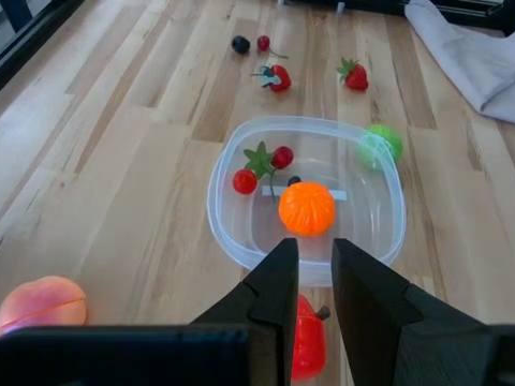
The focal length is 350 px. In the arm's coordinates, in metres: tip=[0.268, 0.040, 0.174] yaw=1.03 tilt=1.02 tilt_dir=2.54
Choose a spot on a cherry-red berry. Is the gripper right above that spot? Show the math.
Cherry-red berry: at (283, 158)
Where the gripper would land: (279, 379)
Error right in the picture ≈ 0.000 m
Error up in the picture ≈ 0.202 m
Picture right, in the arm's axes = (cos(yaw), sin(yaw)) = (cos(1.03), sin(1.03)) = (0.515, 0.857)
Picture up, in the arm's axes = (-sin(yaw), cos(yaw)) = (-0.857, 0.515)
Move = error right × picture right + error up × picture up = 0.000 × (0.515, 0.857) + 0.202 × (-0.857, 0.515) = (-0.173, 0.104) m
New position = tip + move = (0.268, 0.040) + (-0.173, 0.104) = (0.095, 0.144) m
Length of the move = √((-0.173)² + 0.104²) = 0.202 m
Lined up (within 0.02 m)? 0.202 ≥ 0.02, so no
